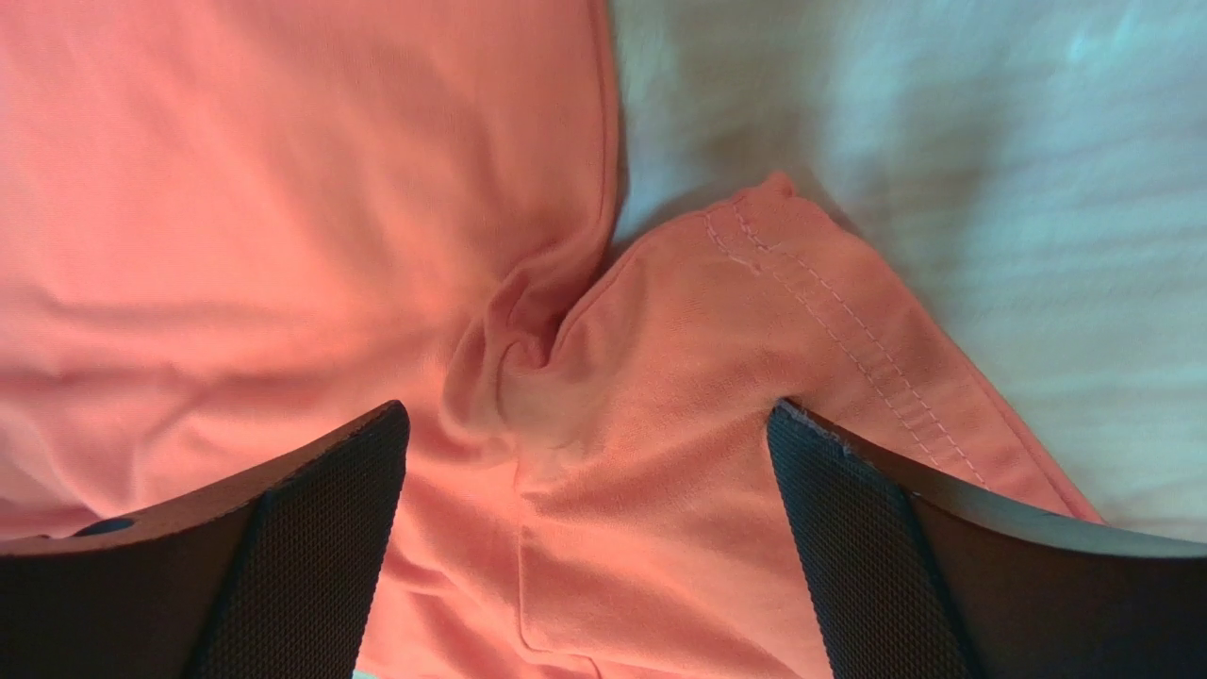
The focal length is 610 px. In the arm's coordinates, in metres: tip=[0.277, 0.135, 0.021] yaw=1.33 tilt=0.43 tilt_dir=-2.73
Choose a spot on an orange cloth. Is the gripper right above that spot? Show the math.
Orange cloth: at (307, 175)
Spot straight below the gripper: (593, 407)
Gap right in the image ≈ -0.074 m
Gap up in the image ≈ 0.050 m
Image right, in the arm's axes = (cos(yaw), sin(yaw)) = (cos(1.33), sin(1.33)) = (0.238, 0.971)
Image up, in the arm's axes = (-sin(yaw), cos(yaw)) = (-0.971, 0.238)
Move = gap right * image right + gap up * image up = -0.074 * (0.238, 0.971) + 0.050 * (-0.971, 0.238) = (-0.066, -0.060) m
Target = tip + move = (0.277, 0.135) + (-0.066, -0.060) = (0.211, 0.075) m
Distance to move = sqrt((-0.066)^2 + (-0.060)^2) = 0.089 m
Lined up (within 0.02 m)? 0.089 >= 0.02, so no
